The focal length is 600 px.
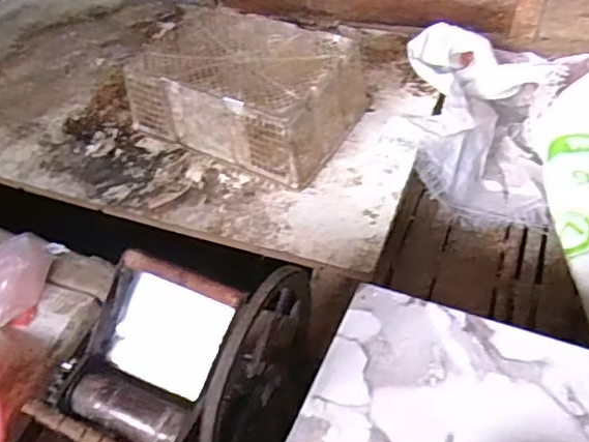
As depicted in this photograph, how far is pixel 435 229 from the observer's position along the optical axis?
135.6 centimetres

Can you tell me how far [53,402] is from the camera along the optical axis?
0.730 metres

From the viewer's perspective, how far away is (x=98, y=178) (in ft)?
4.363

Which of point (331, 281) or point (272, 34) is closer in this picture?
point (331, 281)

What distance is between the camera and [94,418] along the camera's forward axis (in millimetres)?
714

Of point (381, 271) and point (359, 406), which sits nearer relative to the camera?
point (359, 406)

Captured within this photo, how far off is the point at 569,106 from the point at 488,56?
0.212 metres

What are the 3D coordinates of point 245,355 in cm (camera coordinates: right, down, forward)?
(-6.0, 16.4, 73.2)

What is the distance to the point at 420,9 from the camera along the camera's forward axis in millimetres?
1617

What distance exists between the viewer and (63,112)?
1512 mm

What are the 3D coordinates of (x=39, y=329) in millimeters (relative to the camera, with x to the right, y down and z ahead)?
(-471, 201, 1101)

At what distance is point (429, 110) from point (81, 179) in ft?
2.616

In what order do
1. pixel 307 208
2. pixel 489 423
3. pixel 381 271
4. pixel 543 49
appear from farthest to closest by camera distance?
pixel 543 49
pixel 381 271
pixel 307 208
pixel 489 423

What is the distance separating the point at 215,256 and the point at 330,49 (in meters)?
0.523

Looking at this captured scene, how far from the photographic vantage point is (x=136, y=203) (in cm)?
126.8

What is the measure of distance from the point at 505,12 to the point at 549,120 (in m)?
0.334

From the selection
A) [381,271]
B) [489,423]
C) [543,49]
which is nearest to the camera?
[489,423]

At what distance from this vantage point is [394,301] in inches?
30.95

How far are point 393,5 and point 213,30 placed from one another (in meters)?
0.523

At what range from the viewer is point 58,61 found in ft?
5.483

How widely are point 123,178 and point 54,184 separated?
15.4 cm

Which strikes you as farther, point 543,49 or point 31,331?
point 543,49

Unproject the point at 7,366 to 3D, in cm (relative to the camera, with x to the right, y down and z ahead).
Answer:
(-50.7, 25.8, 104.9)
